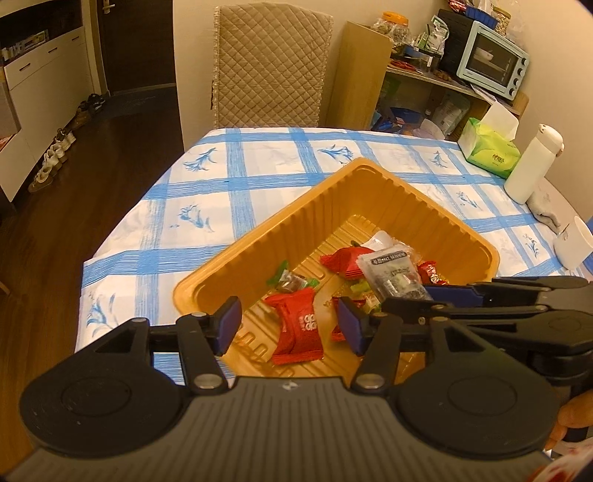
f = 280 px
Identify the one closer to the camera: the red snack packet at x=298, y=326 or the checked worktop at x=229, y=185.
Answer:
The red snack packet is the nearer one.
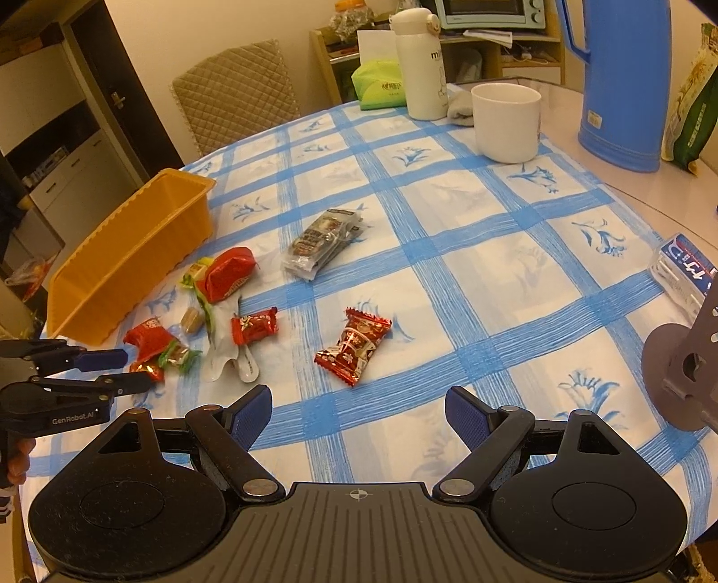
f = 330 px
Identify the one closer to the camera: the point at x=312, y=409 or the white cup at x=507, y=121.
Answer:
The point at x=312, y=409 is the nearer one.
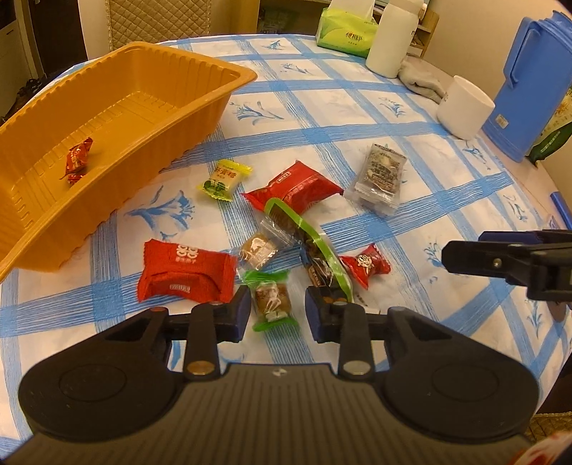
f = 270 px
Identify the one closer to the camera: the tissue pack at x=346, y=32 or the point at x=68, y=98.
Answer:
The point at x=68, y=98 is the nearer one.
